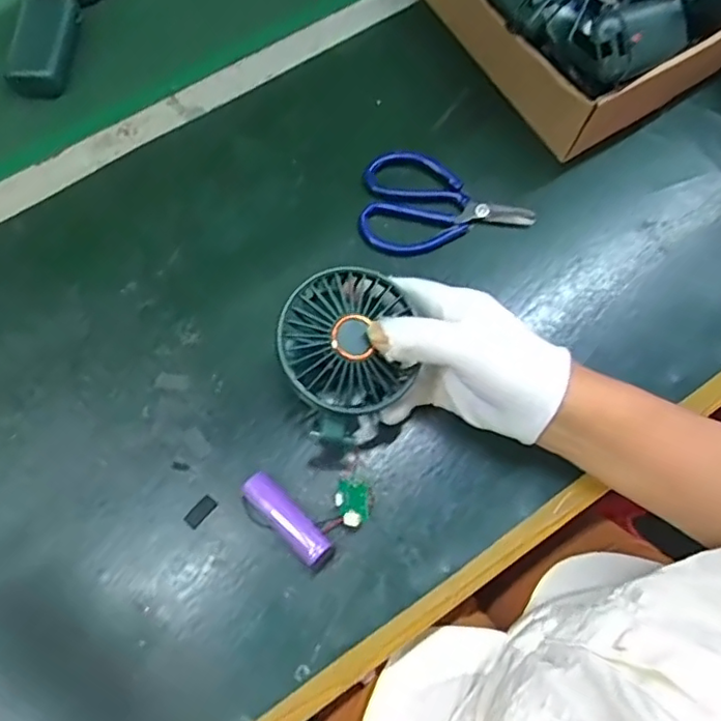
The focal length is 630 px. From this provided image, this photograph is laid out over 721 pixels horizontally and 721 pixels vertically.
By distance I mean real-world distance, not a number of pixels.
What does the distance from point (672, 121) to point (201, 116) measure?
377 mm

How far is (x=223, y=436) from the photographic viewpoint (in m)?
0.42

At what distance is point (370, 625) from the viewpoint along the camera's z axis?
0.39 metres

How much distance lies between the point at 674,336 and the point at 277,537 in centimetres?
31.8

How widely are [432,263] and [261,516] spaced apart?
0.713ft

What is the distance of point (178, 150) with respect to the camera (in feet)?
1.56

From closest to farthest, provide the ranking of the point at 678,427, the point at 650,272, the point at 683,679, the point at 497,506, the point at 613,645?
1. the point at 683,679
2. the point at 613,645
3. the point at 678,427
4. the point at 497,506
5. the point at 650,272

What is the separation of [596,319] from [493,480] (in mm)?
142

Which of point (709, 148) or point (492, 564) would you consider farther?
point (709, 148)

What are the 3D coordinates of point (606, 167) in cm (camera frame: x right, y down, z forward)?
(19.0, -14.9, 48.4)

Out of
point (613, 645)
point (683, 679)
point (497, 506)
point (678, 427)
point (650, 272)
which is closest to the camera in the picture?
point (683, 679)

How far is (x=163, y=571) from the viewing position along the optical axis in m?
0.40

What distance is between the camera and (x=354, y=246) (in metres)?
0.47

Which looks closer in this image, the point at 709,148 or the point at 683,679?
the point at 683,679

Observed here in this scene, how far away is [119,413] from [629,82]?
0.42 m

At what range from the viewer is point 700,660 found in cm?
26.5

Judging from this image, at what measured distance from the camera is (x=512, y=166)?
549 millimetres

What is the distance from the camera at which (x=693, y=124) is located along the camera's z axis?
1.681ft

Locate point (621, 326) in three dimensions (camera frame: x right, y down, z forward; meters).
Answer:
(0.191, -0.025, 0.459)

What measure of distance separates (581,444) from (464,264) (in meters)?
0.16

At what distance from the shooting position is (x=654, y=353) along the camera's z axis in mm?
453

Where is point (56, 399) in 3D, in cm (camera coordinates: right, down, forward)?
(-20.7, 2.6, 42.8)

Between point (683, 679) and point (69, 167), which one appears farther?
point (69, 167)
